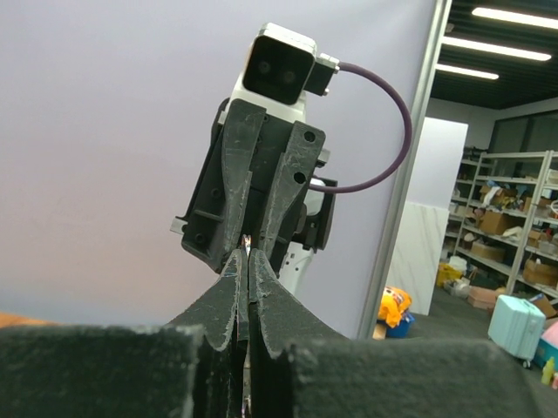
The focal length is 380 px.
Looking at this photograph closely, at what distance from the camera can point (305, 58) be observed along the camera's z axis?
24.8cm

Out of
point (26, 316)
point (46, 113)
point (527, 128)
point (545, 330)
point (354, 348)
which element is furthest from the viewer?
point (527, 128)

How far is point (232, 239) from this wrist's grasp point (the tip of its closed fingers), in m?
0.040

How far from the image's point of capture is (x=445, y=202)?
401.6cm

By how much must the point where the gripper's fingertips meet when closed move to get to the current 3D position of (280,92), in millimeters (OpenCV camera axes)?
(13, -100, 116)

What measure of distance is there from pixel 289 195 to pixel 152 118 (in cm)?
72.5

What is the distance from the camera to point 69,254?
34.87 inches

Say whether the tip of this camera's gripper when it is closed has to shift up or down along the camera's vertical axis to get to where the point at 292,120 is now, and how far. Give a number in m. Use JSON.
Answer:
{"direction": "up", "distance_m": 0.081}

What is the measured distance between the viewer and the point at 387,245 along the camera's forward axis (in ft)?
2.883

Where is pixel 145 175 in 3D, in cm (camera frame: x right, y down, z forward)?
(-31.6, -7.9, 86.6)

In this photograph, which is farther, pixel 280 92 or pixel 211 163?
pixel 280 92

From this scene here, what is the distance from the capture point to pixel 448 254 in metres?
6.314

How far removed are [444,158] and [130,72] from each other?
371.1 cm

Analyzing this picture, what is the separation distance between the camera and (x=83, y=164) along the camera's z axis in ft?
2.819

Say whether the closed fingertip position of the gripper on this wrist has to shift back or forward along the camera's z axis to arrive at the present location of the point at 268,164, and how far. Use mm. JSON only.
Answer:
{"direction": "forward", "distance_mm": 103}

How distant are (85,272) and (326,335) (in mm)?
960

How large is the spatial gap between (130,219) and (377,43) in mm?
689

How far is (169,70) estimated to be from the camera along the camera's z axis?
83.7 cm

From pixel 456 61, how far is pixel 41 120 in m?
5.447

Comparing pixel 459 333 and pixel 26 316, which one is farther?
pixel 459 333

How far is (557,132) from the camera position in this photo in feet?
17.261

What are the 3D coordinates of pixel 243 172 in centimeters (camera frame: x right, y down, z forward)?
(-2.1, -2.1, 21.5)

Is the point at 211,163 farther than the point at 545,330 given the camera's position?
No

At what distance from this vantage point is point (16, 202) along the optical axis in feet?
2.842

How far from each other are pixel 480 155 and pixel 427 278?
2.964 meters

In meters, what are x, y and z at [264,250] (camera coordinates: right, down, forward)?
(-0.008, 0.021, 0.191)

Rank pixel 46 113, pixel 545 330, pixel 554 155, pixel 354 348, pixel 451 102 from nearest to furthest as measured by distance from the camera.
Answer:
pixel 354 348, pixel 46 113, pixel 545 330, pixel 554 155, pixel 451 102
